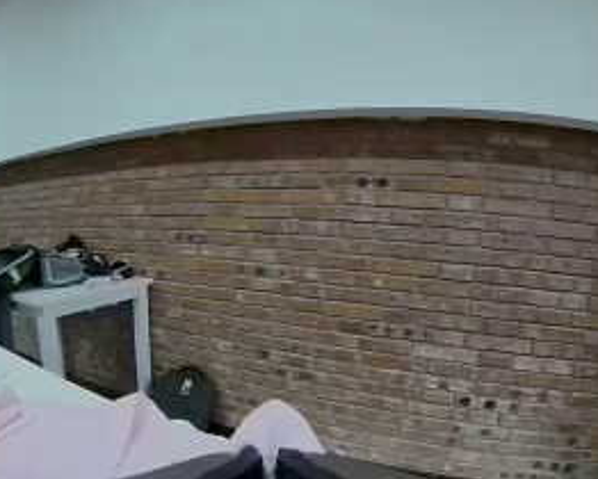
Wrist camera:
> Is the spot at pixel [259, 208] farther from the camera than the spot at pixel [471, 135], or is it the other way around?
a: the spot at pixel [471, 135]
b: the spot at pixel [259, 208]
b: the spot at pixel [259, 208]
> How far apart, point to point, are the spot at pixel [466, 368] and the spot at pixel [259, 208]?
a: 2.056m
b: 0.993m
c: 2.959m
d: 1.429m
b: 0.993m
> depth from camera for the spot at pixel [142, 215]
a: 2.582m
b: 1.550m
c: 4.300m
d: 7.163m
b: 1.550m
> Estimate depth: the spot at pixel [334, 46].
a: 1.149m
b: 1.812m
a: 1.149m
> Tell me the distance from the viewpoint to the spot at pixel [322, 51].
a: 1.160m
b: 0.627m
c: 3.979m
d: 2.149m
a: 1.160m
